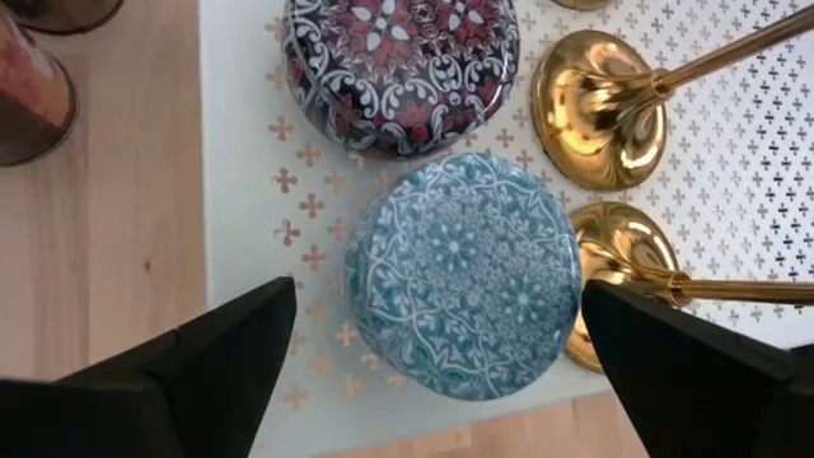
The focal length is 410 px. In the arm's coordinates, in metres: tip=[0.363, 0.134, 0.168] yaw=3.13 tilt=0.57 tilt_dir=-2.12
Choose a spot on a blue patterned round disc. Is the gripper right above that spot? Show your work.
Blue patterned round disc: pixel (462, 261)
Going straight down, the gripper lands at: (445, 297)
Offset right in the picture ≈ -0.002 m
Offset up in the picture ≈ 0.009 m
Picture right, in the arm's axes = (cos(yaw), sin(yaw)) = (cos(3.13), sin(3.13)) = (-1.000, 0.012)
Picture up, in the arm's axes = (-sin(yaw), cos(yaw)) = (-0.012, -1.000)
Move = offset right × picture right + offset up × picture up = -0.002 × (-1.000, 0.012) + 0.009 × (-0.012, -1.000) = (0.002, -0.009) m
New position = tip + move = (0.363, 0.134) + (0.002, -0.009) = (0.365, 0.125) m
Length of the move = √(0.002² + (-0.009)²) = 0.009 m
Lined up (within 0.02 m)? 0.009 < 0.02, so yes
